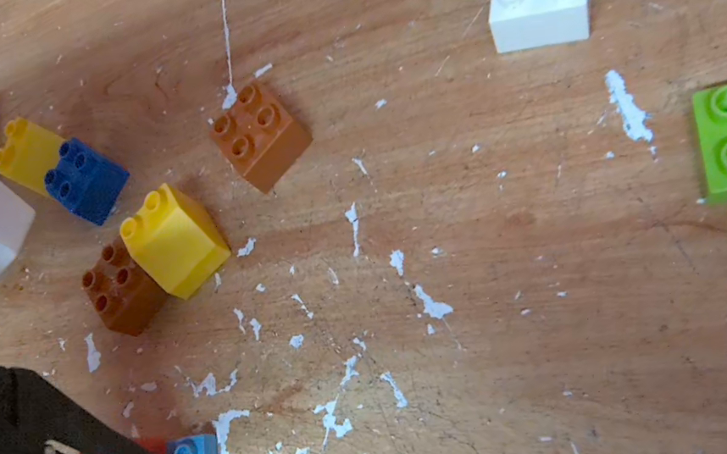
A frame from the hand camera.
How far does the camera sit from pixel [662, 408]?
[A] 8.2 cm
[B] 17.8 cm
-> [B] 17.8 cm
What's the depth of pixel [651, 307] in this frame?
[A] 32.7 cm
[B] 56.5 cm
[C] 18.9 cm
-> [C] 18.9 cm
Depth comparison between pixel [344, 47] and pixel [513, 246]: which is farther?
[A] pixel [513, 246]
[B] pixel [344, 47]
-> [B] pixel [344, 47]
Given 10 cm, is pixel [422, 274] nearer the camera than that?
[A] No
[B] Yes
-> [A] No
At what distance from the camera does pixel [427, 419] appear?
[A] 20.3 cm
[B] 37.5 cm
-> [A] 20.3 cm
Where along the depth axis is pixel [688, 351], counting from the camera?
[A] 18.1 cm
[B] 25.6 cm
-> [A] 18.1 cm
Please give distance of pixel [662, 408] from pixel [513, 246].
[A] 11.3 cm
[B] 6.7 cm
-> [B] 6.7 cm
